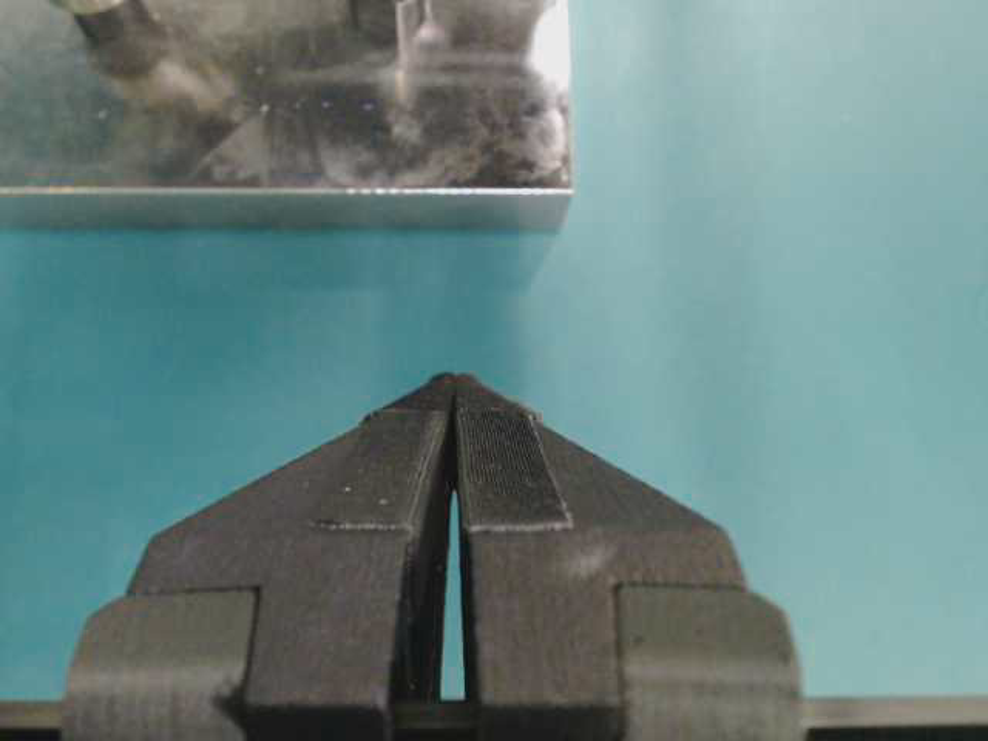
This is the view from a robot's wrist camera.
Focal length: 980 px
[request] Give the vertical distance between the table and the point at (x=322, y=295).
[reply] Its height is 0mm.
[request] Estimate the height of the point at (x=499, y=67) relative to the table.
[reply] Its height is 23mm.
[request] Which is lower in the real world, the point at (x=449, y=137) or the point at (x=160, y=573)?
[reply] The point at (x=449, y=137) is lower.
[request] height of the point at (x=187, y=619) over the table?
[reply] Its height is 170mm.
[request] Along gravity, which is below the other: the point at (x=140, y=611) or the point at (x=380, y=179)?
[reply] It's the point at (x=380, y=179).
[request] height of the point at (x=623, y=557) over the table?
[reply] It's 166mm up.
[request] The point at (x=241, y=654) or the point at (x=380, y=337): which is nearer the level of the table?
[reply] It's the point at (x=380, y=337).
